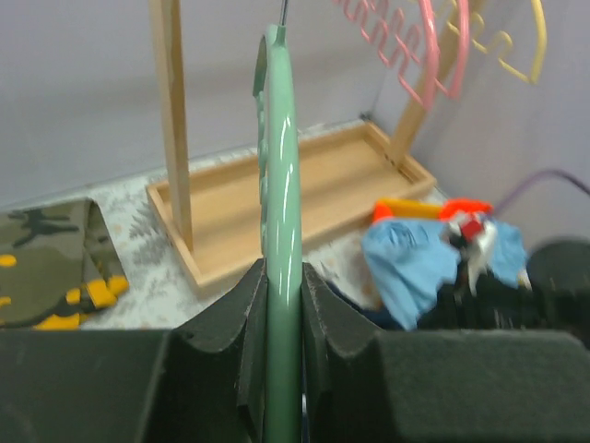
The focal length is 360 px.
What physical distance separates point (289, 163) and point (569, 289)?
27.8cm

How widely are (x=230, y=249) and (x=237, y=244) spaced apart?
0.68 inches

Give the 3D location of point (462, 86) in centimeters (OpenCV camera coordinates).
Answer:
(37.9, -30.0, 77.7)

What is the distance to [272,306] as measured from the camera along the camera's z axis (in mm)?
114

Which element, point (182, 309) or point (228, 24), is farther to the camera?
point (228, 24)

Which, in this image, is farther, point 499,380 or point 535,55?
point 535,55

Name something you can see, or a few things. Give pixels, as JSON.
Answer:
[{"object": "hanger", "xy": [279, 185]}]

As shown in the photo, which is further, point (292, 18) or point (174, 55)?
point (292, 18)

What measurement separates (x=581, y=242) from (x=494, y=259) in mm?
333

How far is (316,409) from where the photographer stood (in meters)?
0.07

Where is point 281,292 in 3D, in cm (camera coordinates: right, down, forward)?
(-0.2, 2.1, 11.5)

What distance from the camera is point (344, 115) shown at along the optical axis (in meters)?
1.02

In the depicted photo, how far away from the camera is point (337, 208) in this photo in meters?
0.77

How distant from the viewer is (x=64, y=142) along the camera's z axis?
0.64m

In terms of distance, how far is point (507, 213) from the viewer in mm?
783

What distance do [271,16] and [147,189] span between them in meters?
0.41

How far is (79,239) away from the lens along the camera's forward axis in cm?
59.2

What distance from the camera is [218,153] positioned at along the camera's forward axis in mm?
849
